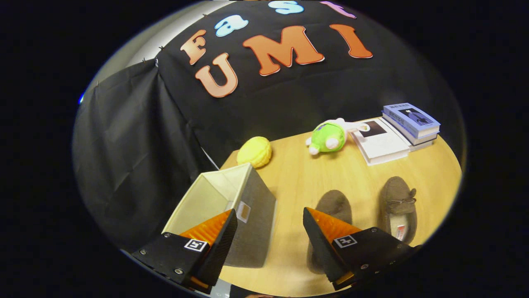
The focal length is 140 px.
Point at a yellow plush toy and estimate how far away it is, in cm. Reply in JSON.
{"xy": [254, 153], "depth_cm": 52.0}
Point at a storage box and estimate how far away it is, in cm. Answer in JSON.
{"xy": [228, 188], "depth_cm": 36.4}
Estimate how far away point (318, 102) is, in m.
0.604
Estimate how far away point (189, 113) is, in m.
0.838
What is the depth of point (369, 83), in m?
0.443
